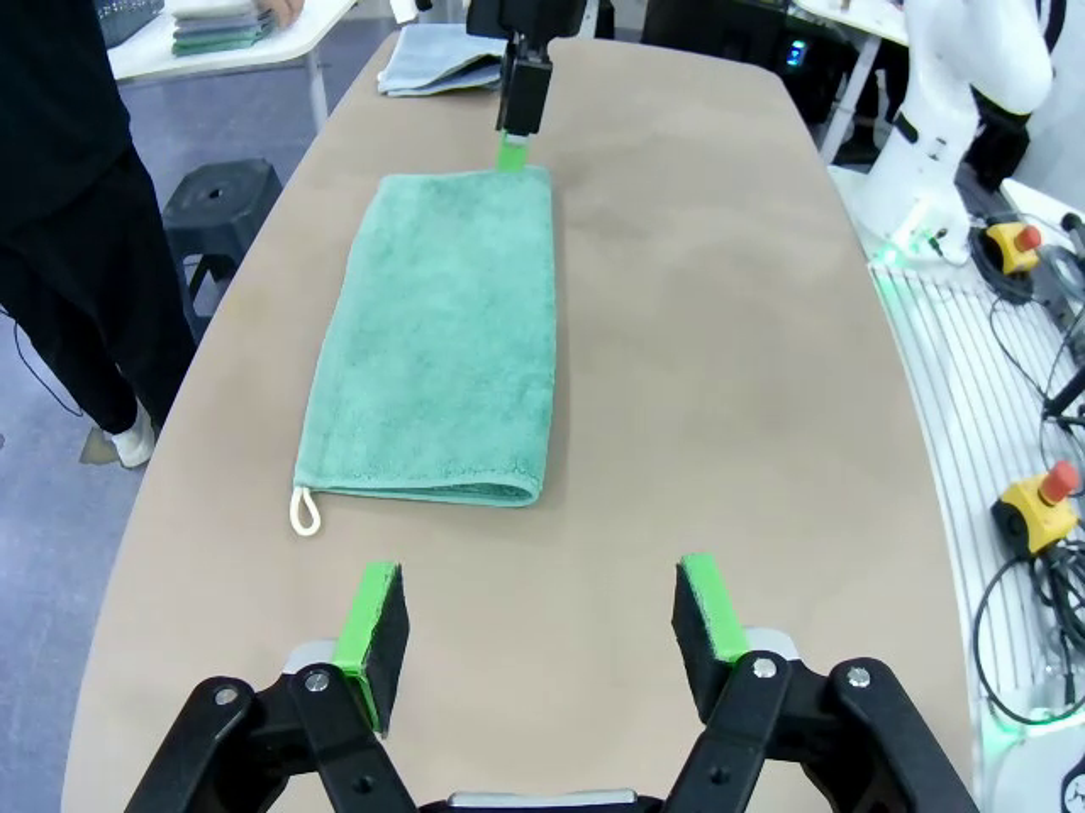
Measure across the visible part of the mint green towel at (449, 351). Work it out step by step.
Actual size ≈ 17.8 cm
Edge pixels: (321, 351), (555, 351)
Apparent size = 555 - 321 = 234 px
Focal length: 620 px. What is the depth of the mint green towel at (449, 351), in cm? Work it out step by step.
Distance = focal length × actual size / apparent size = 620 × 17.8 / 234 = 47.2 cm
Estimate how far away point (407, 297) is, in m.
0.482
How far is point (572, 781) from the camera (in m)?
0.300
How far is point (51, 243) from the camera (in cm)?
61.4
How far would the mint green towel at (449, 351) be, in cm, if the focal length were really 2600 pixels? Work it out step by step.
Distance = focal length × actual size / apparent size = 2600 × 17.8 / 234 = 197.8 cm
